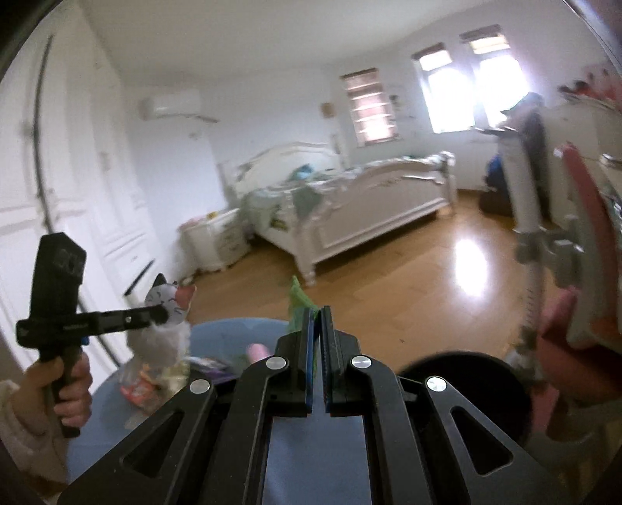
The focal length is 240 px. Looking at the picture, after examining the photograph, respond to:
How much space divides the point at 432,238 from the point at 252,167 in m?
2.579

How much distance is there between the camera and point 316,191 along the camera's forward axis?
159.9 centimetres

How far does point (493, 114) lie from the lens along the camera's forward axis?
6.397 ft

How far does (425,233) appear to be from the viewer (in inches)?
83.12

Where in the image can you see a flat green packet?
[298, 301]

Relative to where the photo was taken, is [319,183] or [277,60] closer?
[319,183]

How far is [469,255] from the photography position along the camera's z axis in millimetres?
1527

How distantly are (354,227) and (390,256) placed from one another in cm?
38.8

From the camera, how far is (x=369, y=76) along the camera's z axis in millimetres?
3144

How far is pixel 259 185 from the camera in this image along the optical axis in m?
3.328

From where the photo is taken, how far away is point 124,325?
176 mm

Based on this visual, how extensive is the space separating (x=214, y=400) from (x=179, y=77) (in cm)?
371.0

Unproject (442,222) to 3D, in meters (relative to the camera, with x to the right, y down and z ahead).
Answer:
(1.368, -0.393, 2.272)

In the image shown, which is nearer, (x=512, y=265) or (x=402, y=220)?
(x=512, y=265)

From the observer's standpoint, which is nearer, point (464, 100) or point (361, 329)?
point (361, 329)

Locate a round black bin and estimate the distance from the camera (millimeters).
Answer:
[467, 373], 357 millimeters

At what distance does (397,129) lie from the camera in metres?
3.434

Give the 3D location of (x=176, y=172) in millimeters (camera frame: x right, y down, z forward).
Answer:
(-1659, -1052, 2459)

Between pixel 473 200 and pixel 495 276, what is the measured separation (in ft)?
6.346
